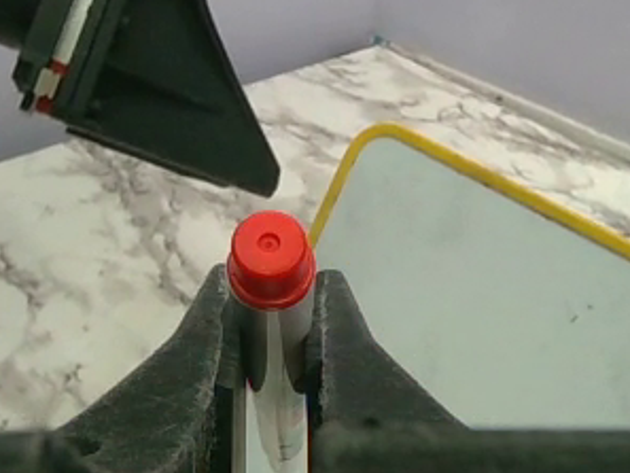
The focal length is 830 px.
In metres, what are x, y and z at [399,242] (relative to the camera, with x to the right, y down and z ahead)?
(0.035, 0.002, 0.346)

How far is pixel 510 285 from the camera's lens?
0.31m

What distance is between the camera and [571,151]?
0.74 metres

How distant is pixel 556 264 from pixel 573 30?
1.726 feet

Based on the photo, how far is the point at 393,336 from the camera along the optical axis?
1.124 ft

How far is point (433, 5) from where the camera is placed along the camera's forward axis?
0.88 meters

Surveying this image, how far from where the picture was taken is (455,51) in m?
0.88

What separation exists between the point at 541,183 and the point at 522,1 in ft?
0.69

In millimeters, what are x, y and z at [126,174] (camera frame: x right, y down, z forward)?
(-152, -50, 669)

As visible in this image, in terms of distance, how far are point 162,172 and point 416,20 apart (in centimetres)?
38.0

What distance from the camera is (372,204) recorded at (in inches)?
13.97

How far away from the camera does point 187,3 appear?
0.935 ft

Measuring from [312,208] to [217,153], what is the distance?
1.132 feet

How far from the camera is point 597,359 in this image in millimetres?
285

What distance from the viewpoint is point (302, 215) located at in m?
0.64

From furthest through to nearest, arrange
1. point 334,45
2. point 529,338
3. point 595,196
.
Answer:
point 334,45 → point 595,196 → point 529,338

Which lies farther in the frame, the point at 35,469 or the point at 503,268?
the point at 503,268

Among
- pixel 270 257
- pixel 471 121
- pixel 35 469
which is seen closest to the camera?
pixel 35 469

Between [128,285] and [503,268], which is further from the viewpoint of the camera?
[128,285]

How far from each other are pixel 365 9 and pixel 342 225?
0.63 metres

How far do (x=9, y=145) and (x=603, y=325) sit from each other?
0.58 meters

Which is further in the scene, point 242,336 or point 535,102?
point 535,102

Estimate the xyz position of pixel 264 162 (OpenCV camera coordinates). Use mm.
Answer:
(-19, -28, 309)
